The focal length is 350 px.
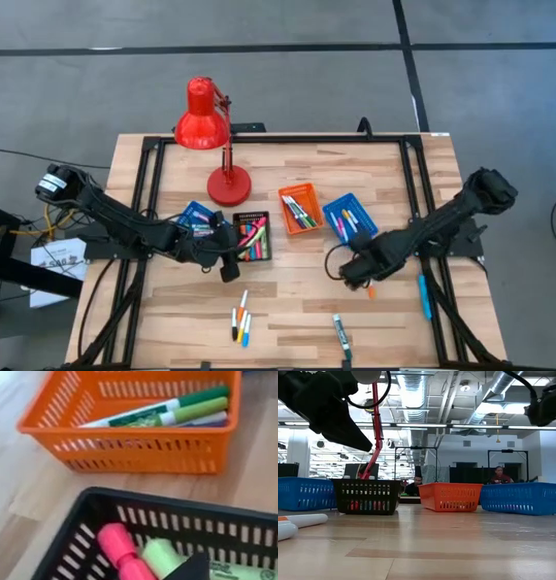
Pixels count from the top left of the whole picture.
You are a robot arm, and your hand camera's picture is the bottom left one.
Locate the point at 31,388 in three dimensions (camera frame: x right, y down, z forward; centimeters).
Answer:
(-10.7, -8.7, 40.9)

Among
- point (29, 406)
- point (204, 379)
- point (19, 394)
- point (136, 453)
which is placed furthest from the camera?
point (19, 394)

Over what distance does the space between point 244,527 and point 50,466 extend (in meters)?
0.19

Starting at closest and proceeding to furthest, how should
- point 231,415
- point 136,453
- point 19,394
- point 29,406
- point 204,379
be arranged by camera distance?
point 231,415, point 136,453, point 29,406, point 204,379, point 19,394

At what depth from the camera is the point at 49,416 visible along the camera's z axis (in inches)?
12.10

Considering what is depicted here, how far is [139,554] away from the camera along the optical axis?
0.728ft

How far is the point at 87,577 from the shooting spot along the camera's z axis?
0.714 feet

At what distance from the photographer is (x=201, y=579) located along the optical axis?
0.08 metres

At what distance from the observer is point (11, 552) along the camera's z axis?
274 millimetres

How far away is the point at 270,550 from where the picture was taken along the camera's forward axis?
0.615 feet

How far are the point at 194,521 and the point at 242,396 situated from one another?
0.17m

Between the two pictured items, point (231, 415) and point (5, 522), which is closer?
point (231, 415)

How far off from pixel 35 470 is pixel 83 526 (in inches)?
4.93

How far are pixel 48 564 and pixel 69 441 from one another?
103 mm

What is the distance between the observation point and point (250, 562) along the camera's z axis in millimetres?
201

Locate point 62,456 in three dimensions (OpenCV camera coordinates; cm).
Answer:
(-5.5, -1.3, 29.0)

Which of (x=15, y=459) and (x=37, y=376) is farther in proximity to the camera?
(x=37, y=376)

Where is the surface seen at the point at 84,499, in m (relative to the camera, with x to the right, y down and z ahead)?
(-0.030, 0.014, 0.215)

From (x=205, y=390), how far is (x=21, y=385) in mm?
208

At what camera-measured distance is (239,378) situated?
252mm

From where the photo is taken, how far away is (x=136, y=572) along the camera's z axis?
0.640 ft

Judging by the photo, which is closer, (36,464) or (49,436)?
(49,436)
